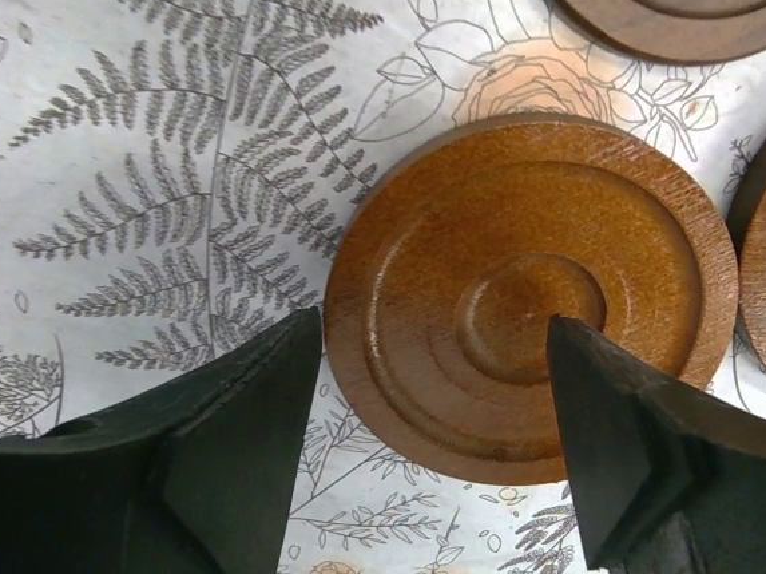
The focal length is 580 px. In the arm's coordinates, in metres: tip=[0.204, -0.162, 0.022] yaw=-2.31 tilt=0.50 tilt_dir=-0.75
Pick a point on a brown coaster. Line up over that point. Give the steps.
Brown coaster: at (540, 220)
Spot straight below the gripper: (434, 322)
Gap right in the image ≈ 0.026 m
Gap up in the image ≈ 0.029 m
Image right, in the arm's axes = (cos(yaw), sin(yaw)) = (cos(-2.31), sin(-2.31)) = (-0.674, -0.739)
Image up, in the arm's axes = (-sin(yaw), cos(yaw)) = (0.739, -0.674)
Move = gap right × image right + gap up × image up = 0.026 × (-0.674, -0.739) + 0.029 × (0.739, -0.674) = (0.004, -0.039) m
Goal = tip + move = (0.204, -0.162) + (0.004, -0.039) = (0.208, -0.201) m
Distance to move = √(0.004² + (-0.039)²) = 0.039 m
Lined up before moving (within 0.02 m)? 0.039 ≥ 0.02, so no
